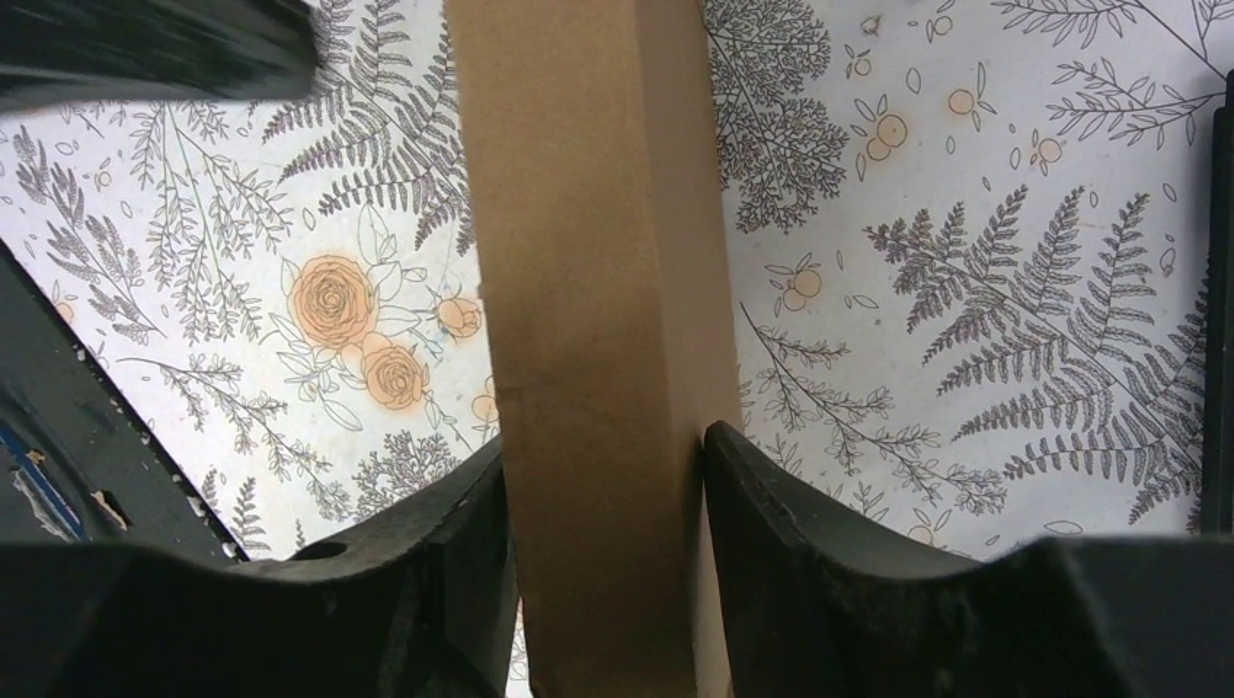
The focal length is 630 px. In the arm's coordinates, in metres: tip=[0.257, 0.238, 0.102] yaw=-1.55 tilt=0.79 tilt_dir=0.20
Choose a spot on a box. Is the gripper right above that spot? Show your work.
Box: at (584, 73)
Where the gripper would land: (619, 433)
Error right in the image: about 0.002 m
Error up in the image: about 0.068 m
Image right, in the arm's axes = (cos(yaw), sin(yaw)) = (cos(-1.55), sin(-1.55)) = (0.021, -1.000)
Image up, in the arm's axes = (-sin(yaw), cos(yaw)) = (1.000, 0.021)
Move = error right * image right + error up * image up = 0.002 * (0.021, -1.000) + 0.068 * (1.000, 0.021) = (0.068, -0.001) m
New position = tip + move = (0.257, 0.238) + (0.068, -0.001) = (0.325, 0.237) m
Length of the move = sqrt(0.068^2 + (-0.001)^2) = 0.068 m
Lined up (within 0.02 m)? 0.068 >= 0.02, so no
